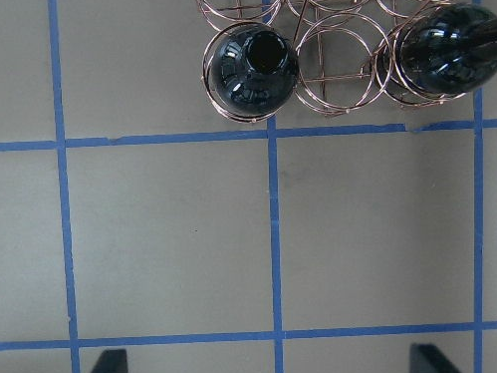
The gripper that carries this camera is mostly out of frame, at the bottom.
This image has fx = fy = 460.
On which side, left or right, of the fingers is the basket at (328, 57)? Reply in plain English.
In the photo, the basket at (328, 57) is found to the right of the gripper.
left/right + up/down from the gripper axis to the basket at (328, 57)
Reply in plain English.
Aligning the claw with the basket at (328, 57) in the gripper's frame takes 3.8 in right and 6.7 in up.
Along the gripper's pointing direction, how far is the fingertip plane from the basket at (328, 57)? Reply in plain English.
Depth-wise, along the approach, the basket at (328, 57) lies in front of the fingers by 14.9 in.
